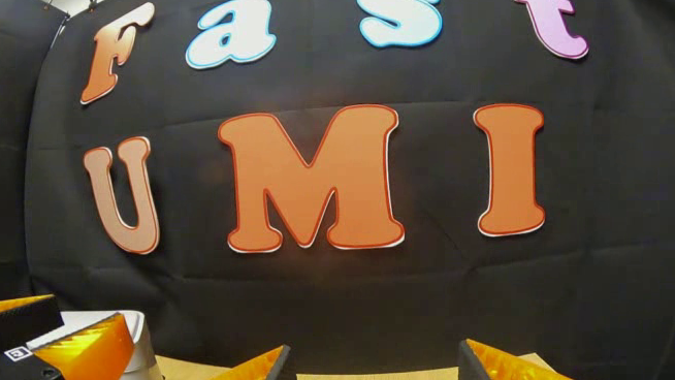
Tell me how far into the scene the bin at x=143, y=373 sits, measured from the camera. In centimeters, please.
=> 35.4 centimeters.
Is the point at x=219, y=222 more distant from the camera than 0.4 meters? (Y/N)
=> Y.
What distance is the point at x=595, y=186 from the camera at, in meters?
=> 0.578 meters.
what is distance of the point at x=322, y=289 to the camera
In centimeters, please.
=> 63.6 centimeters.
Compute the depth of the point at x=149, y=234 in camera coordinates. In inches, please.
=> 26.3 inches.
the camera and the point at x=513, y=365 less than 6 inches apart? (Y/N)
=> Y.
